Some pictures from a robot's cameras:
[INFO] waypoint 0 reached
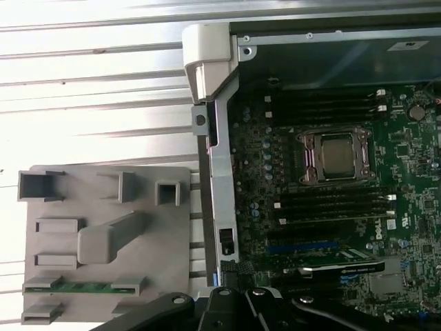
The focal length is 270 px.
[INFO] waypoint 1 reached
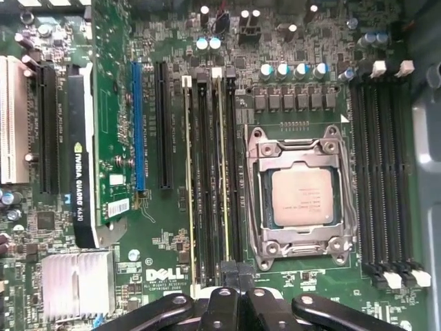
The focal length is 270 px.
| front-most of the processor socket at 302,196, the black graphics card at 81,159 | The black graphics card |
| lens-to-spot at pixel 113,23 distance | 15.2 cm |
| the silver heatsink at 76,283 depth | 18.2 cm |
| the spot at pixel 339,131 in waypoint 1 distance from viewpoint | 20.1 cm |
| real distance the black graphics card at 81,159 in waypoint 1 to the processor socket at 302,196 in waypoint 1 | 14.2 cm |
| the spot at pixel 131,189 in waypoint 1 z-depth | 17.3 cm |
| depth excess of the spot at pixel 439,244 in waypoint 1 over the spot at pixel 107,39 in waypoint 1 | 5.0 cm |
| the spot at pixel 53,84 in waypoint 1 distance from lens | 19.3 cm |
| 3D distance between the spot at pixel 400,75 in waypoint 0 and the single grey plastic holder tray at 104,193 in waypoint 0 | 40.8 cm |
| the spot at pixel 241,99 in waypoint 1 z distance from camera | 20.1 cm |
